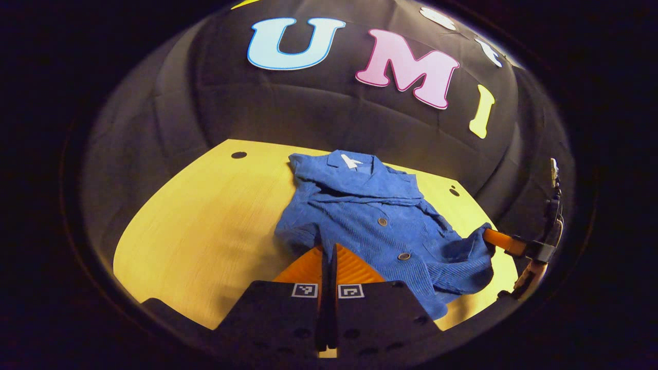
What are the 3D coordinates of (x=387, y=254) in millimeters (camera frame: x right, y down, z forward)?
(107, 136, 262)

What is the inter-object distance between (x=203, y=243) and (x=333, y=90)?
598mm

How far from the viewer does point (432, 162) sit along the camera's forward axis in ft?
2.077

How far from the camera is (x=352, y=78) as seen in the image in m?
0.429

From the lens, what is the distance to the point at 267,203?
1.128 feet

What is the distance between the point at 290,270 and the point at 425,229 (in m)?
0.354

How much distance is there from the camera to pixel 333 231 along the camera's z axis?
0.303 m

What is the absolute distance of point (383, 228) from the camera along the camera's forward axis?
317 millimetres

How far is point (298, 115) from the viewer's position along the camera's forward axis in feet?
1.754

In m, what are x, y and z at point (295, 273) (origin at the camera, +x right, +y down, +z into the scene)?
(-0.022, 0.065, 0.095)

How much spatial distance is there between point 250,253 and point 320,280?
0.207 meters

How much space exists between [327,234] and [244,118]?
1.897 feet

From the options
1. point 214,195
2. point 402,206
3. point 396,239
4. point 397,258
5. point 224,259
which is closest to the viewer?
point 224,259

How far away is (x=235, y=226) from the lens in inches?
10.79

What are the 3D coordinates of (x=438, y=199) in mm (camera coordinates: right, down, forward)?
(397, 49, 495)

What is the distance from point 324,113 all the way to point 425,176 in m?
0.515

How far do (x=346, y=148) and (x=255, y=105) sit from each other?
1.323ft

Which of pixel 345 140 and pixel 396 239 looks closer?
pixel 396 239

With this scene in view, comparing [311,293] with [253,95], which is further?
[253,95]

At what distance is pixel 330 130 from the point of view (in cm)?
57.4

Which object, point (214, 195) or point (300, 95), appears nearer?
point (214, 195)

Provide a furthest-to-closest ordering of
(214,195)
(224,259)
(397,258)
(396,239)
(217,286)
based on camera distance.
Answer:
(214,195) → (396,239) → (397,258) → (224,259) → (217,286)

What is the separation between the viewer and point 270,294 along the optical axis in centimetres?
6.4
